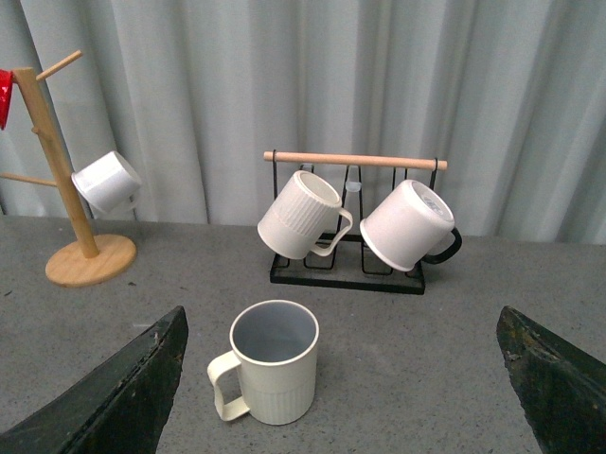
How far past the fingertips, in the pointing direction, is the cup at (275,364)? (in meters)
Approximately 0.144 meters.
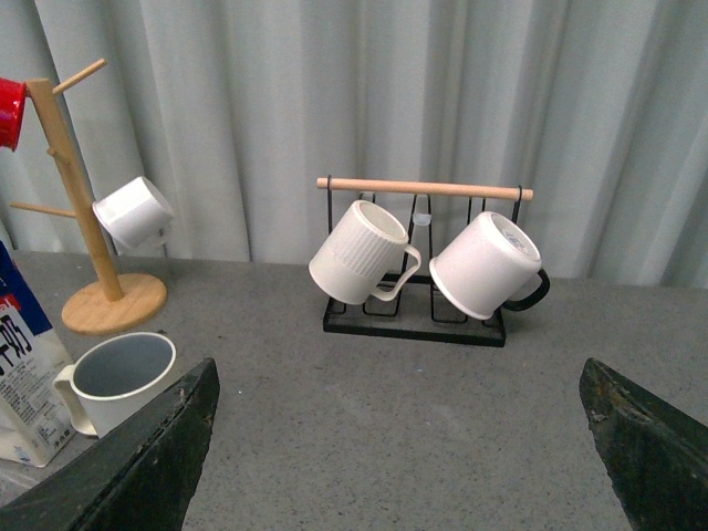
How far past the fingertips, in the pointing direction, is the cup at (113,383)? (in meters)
Approximately 0.222 meters.
